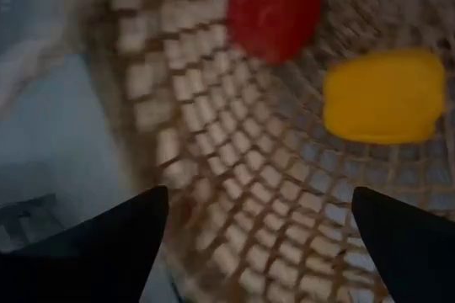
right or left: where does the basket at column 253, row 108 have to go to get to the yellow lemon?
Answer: right
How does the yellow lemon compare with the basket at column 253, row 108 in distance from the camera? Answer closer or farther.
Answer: closer
